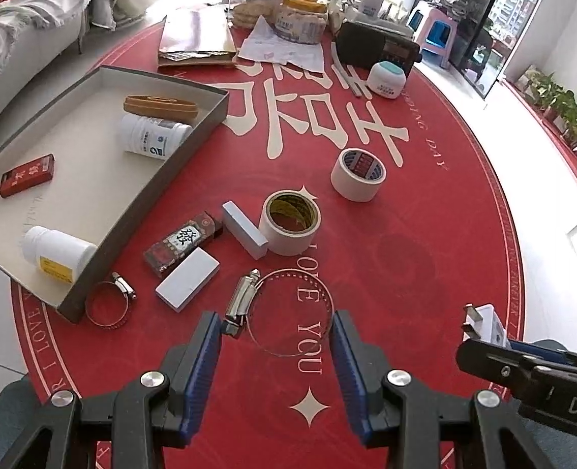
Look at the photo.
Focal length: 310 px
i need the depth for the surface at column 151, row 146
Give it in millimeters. around 267 millimeters
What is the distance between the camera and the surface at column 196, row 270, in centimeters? around 22.9 centimeters
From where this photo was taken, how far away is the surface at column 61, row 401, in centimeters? around 5.4 centimeters
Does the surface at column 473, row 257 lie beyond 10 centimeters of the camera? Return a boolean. true
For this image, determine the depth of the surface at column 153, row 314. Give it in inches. around 8.3 inches
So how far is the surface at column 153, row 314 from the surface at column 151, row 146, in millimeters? around 157 millimeters
